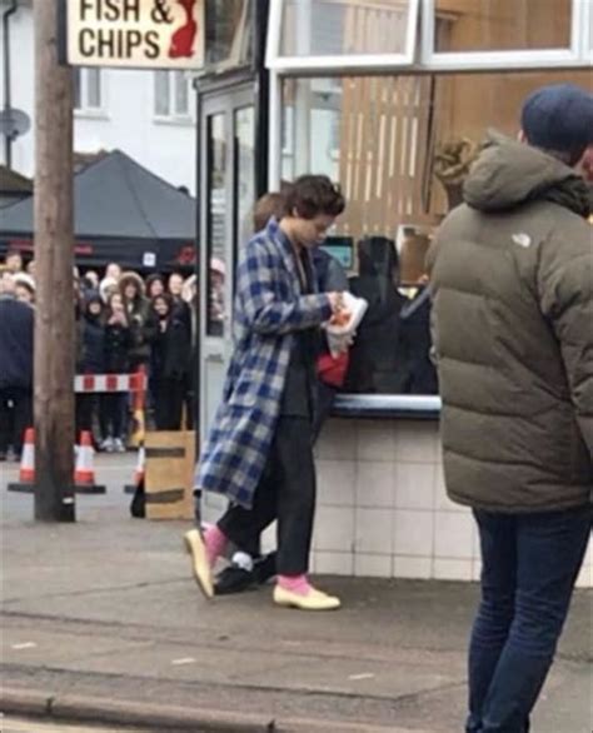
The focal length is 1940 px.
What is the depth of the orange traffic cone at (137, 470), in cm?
1330.1
